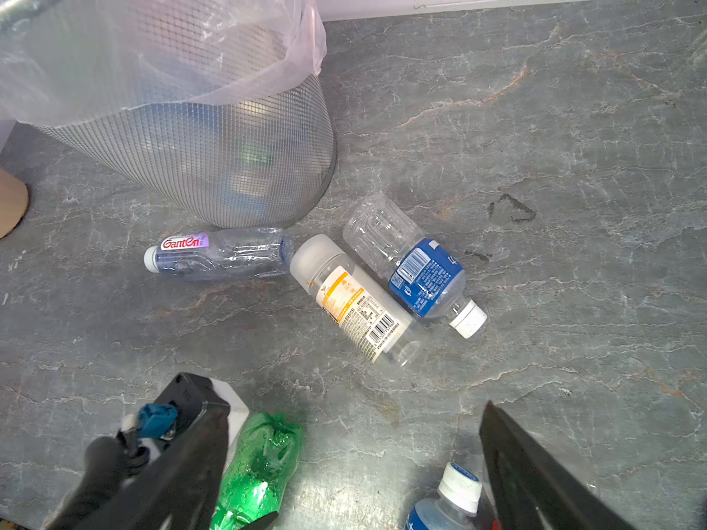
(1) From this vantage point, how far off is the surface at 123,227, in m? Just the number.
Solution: 0.442
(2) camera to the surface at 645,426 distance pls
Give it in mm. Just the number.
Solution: 268
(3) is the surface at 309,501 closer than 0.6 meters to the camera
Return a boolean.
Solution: True
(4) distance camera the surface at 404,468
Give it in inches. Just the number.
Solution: 11.6
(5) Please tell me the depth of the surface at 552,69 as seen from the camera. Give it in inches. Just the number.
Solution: 14.6
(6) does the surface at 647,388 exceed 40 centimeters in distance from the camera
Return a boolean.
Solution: False
